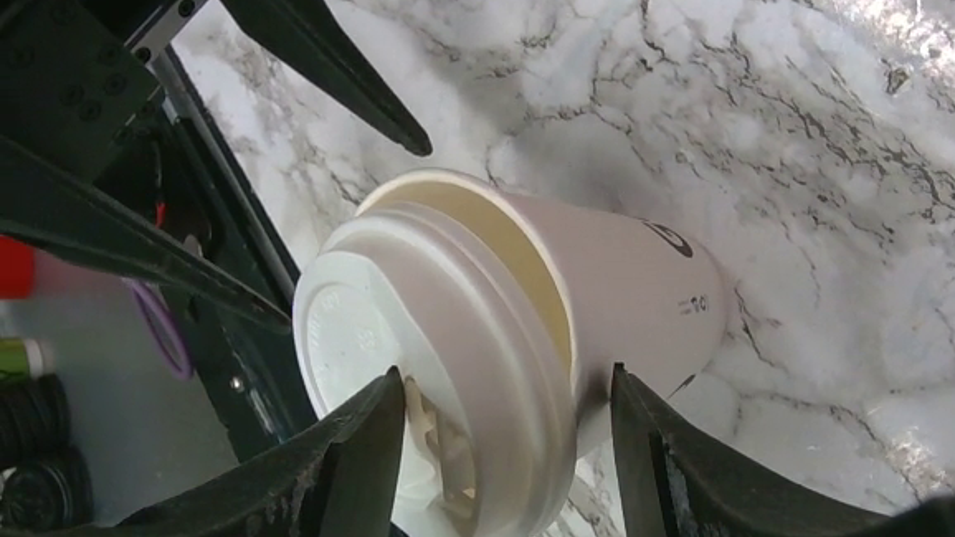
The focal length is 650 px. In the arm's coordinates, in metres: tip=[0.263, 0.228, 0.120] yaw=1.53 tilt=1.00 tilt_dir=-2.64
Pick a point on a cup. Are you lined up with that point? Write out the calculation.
Cup: at (504, 299)
Where the gripper would land if lowered straight down: (506, 388)
Offset right in the picture ≈ 0.010 m
Offset up in the picture ≈ 0.021 m
Picture right, in the arm's axes = (cos(yaw), sin(yaw)) = (cos(1.53), sin(1.53)) = (0.041, 0.999)
Picture up, in the arm's axes = (-sin(yaw), cos(yaw)) = (-0.999, 0.041)
Move = offset right × picture right + offset up × picture up = 0.010 × (0.041, 0.999) + 0.021 × (-0.999, 0.041) = (-0.021, 0.011) m
New position = tip + move = (0.263, 0.228) + (-0.021, 0.011) = (0.242, 0.239) m
Length of the move = √((-0.021)² + 0.011²) = 0.024 m
Lined up (within 0.02 m)? 0.024 ≥ 0.02, so no
